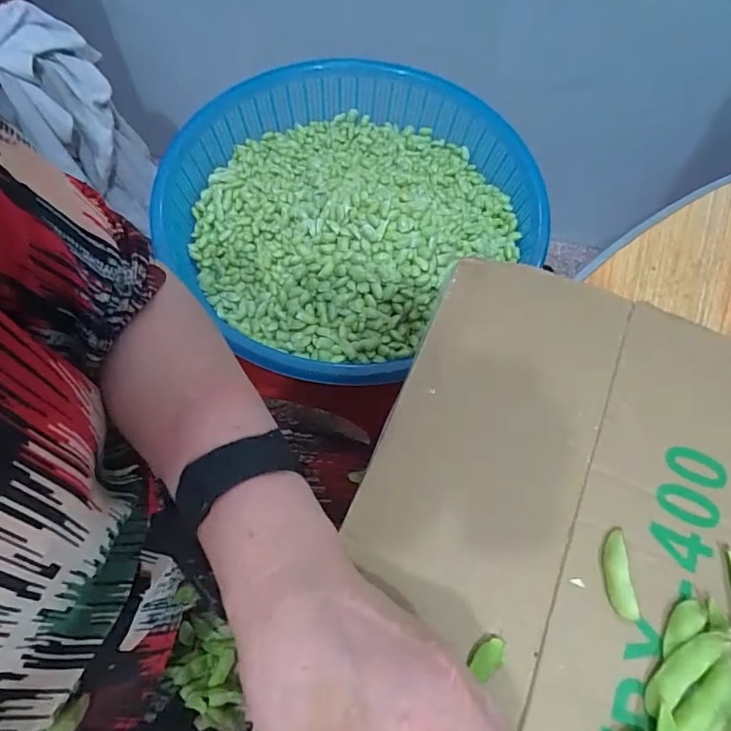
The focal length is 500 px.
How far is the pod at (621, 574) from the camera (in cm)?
26.0
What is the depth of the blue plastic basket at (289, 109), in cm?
54.9
